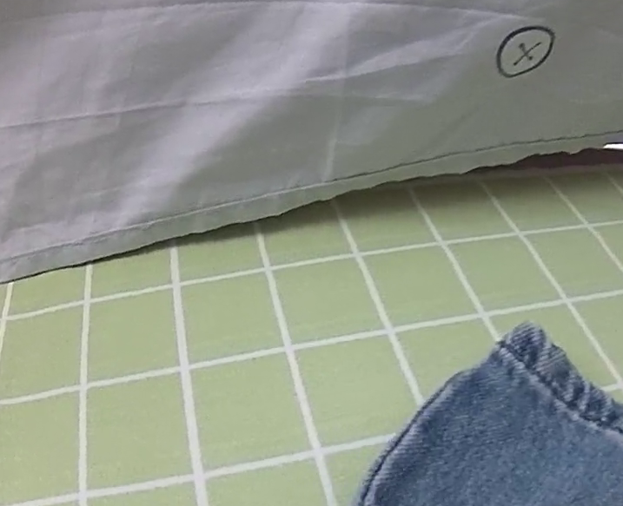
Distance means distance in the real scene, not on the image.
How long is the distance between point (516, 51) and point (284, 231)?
12.7 centimetres

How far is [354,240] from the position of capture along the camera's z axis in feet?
0.93

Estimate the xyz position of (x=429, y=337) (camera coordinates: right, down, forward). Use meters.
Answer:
(0.044, 0.031, 0.236)

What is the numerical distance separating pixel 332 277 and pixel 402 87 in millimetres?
83

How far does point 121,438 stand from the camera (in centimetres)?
20.4

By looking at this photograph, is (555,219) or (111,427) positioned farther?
(555,219)

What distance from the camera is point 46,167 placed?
0.26m

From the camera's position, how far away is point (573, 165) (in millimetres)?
337

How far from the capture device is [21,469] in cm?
19.4

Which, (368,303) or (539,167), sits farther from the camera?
(539,167)

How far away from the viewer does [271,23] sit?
0.796 feet

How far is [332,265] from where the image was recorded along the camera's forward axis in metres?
0.27

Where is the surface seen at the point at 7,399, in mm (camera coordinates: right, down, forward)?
(-114, 50, 218)

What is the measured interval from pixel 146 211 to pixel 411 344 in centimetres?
12.7

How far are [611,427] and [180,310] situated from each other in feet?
0.54

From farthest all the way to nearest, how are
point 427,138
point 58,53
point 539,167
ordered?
point 539,167 → point 427,138 → point 58,53

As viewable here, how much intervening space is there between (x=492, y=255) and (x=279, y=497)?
14.6cm

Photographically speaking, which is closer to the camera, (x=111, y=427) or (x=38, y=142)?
(x=111, y=427)

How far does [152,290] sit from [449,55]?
15.2 centimetres

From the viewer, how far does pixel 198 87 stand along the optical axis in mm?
254

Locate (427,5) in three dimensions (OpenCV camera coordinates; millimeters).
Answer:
(43, -97, 235)

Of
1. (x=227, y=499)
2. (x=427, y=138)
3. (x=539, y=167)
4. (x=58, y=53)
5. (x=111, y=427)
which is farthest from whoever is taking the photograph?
(x=539, y=167)

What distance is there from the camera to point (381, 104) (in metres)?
0.26
